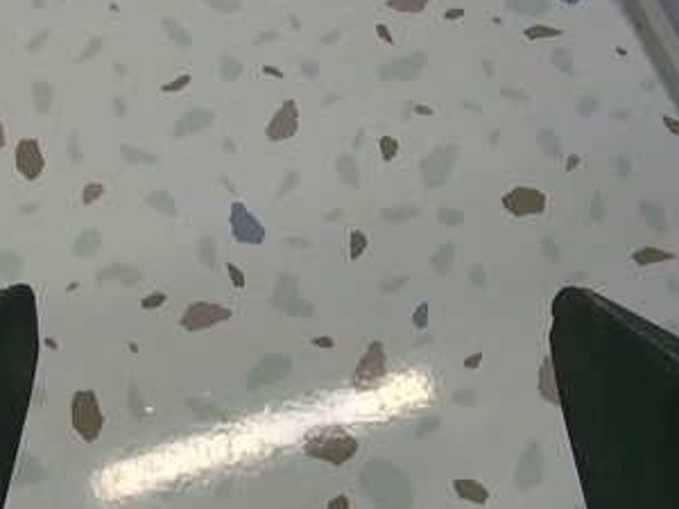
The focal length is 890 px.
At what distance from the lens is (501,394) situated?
1.214ft

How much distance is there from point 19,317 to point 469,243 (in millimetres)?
273

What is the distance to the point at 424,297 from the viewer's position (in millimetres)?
382

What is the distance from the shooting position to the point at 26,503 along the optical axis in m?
0.346

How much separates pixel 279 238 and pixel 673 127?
19.0cm

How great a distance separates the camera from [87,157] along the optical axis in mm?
396

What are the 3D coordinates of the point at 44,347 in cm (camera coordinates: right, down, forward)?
(-12.3, 3.8, 36.7)

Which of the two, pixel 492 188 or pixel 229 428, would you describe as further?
pixel 492 188

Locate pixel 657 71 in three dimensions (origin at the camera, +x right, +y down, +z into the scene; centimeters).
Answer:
(15.1, -8.8, 42.6)

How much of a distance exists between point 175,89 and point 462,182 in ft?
0.457

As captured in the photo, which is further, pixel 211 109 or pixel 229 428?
pixel 211 109

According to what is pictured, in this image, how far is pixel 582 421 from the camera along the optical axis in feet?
0.447

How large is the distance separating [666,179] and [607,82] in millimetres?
54

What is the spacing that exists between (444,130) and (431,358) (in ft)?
0.350

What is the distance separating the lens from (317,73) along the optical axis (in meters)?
0.416

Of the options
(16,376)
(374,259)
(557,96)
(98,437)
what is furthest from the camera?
(557,96)

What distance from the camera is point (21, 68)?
410 millimetres

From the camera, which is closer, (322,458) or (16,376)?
(16,376)

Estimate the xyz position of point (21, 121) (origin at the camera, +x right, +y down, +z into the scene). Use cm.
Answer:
(-14.6, -6.1, 40.0)

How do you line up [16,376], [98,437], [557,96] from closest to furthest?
[16,376], [98,437], [557,96]

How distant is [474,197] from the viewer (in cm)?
39.9

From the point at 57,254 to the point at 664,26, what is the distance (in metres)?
0.308

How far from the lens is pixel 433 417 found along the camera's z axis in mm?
366
